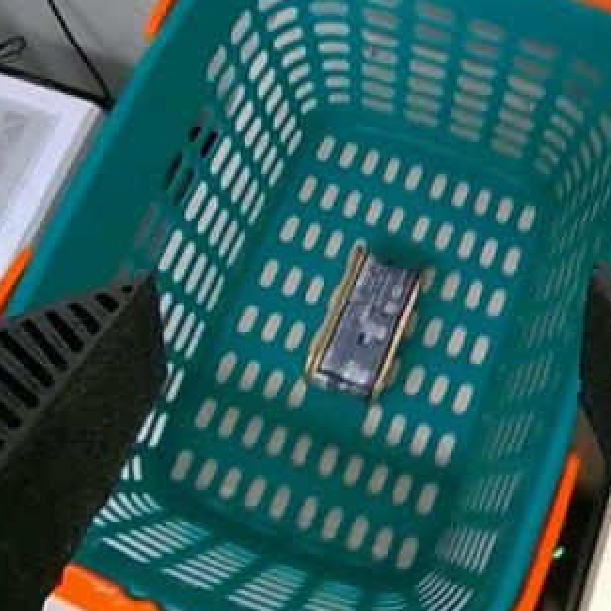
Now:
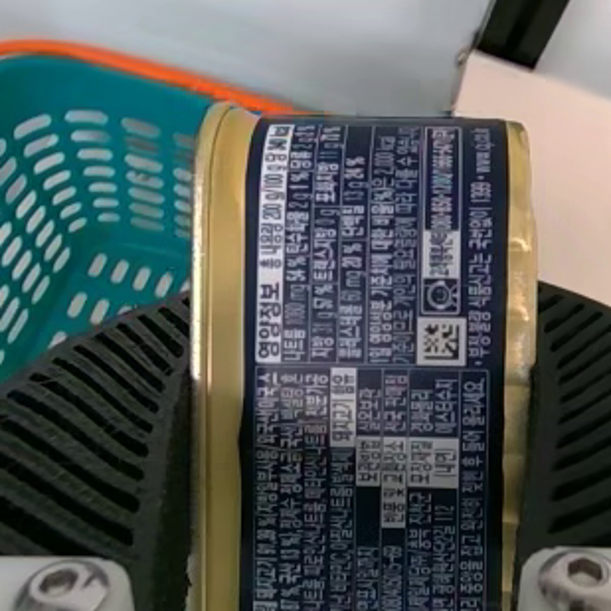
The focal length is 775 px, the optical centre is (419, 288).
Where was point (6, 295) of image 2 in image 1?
[248, 177]
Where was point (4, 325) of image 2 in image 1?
[246, 207]
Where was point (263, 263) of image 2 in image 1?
moved
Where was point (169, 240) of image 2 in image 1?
[398, 122]
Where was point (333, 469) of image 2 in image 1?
moved
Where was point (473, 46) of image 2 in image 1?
out of view
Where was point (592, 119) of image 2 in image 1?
out of view
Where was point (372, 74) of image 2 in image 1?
out of view
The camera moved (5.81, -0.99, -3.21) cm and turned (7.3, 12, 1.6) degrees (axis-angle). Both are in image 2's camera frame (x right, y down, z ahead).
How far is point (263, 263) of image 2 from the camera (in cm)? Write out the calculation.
In image 1: it moved, so can't triangulate
Depth ≈ 10.6 cm
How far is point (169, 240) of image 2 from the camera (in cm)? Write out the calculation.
In image 1: (398, 122)
Lens distortion: small
With the camera's turn undone = (398, 122) rotated by (-7.3, -12, -1.6) degrees = (231, 223)
Disparity in x = 231 − 169 = 62 px
Pixels from centre = 231 − 419 = -188 px
Depth = (focal length × move right − pixels from centre × move ahead) ÷ disparity = (775 × 5.81 − (-188) × (-3.21)) ÷ 62 = (4502.75 − 603.48) ÷ 62 = 3899.27 ÷ 62 = 62.9 cm
